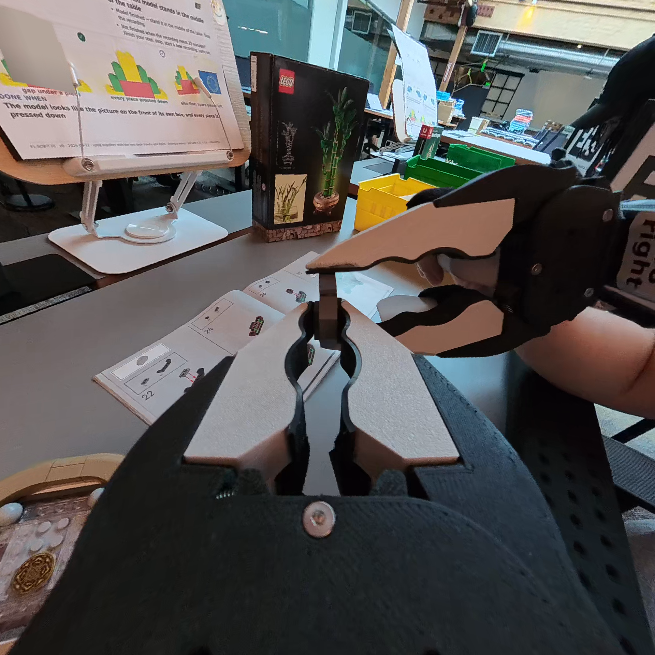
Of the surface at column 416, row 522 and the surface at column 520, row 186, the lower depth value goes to the surface at column 416, row 522.
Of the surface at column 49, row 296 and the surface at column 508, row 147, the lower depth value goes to the surface at column 49, row 296.
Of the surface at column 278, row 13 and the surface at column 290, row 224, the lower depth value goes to the surface at column 290, row 224.
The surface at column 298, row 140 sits 44.8 cm from the camera.
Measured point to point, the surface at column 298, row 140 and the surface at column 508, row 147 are 206.2 cm apart.
